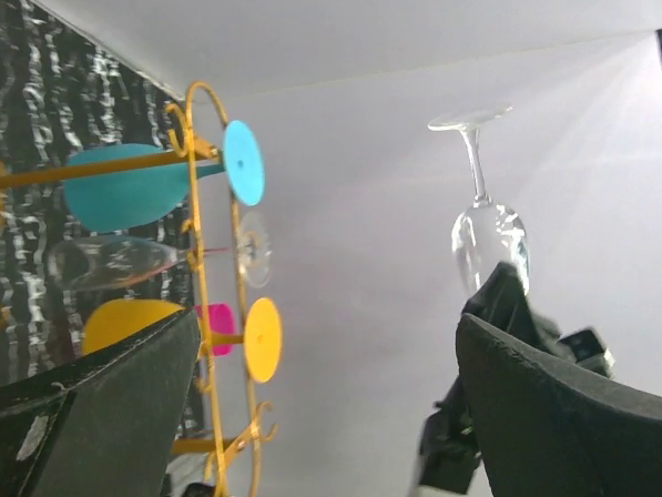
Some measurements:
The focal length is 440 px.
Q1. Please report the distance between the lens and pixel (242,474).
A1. 0.932 metres or so.

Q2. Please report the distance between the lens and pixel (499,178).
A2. 0.835 metres or so.

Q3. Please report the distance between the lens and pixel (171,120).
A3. 0.905 metres or so.

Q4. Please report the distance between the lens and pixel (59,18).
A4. 0.633 metres or so.

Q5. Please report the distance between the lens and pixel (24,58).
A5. 0.569 metres or so.

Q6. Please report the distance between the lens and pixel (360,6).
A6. 0.728 metres or so.

